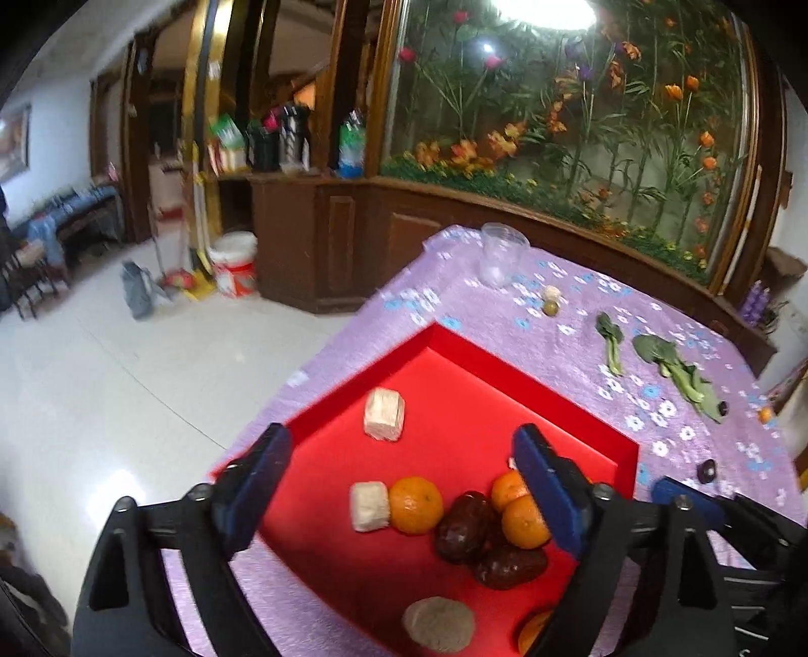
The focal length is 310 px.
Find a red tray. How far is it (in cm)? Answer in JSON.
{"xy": [467, 400], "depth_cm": 26.9}
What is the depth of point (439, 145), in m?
1.18
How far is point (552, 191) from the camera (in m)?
1.13
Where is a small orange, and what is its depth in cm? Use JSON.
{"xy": [509, 486], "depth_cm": 17.8}
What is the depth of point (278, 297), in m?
1.68
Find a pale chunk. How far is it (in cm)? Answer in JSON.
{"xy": [385, 405], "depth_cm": 21.6}
